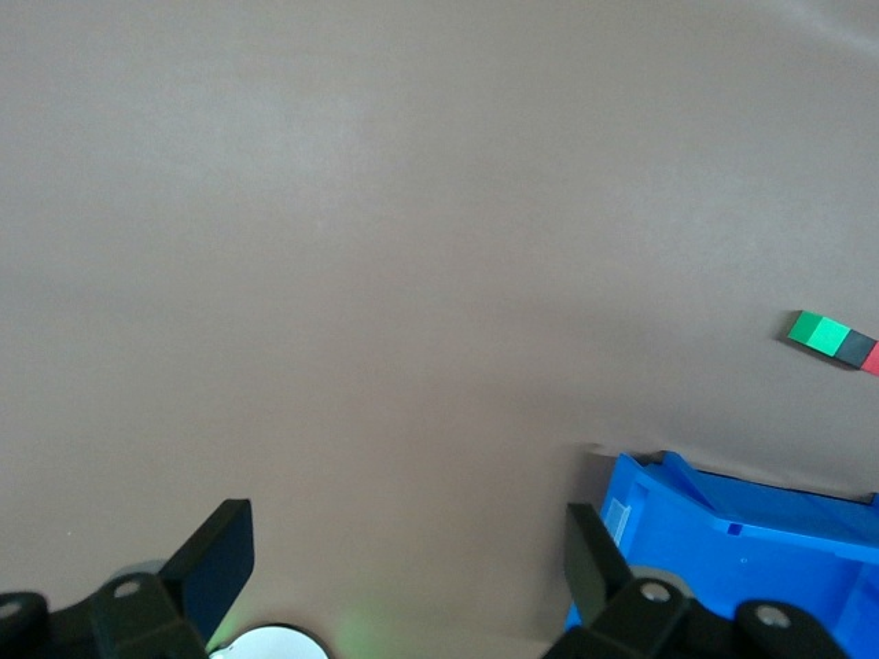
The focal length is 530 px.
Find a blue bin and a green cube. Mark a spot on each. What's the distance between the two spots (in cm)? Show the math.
Blue bin: at (791, 563), depth: about 64.0 cm
Green cube: at (813, 330), depth: about 56.7 cm
Gap across the image: about 28.4 cm
Depth gap = 64.0 - 56.7 = 7.3 cm
Straight-line distance = sqrt(gap across the image^2 + depth gap^2) = sqrt(28.4^2 + 7.3^2) = 29.3 cm
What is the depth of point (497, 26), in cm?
53.3
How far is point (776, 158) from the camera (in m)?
0.556
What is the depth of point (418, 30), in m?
0.533
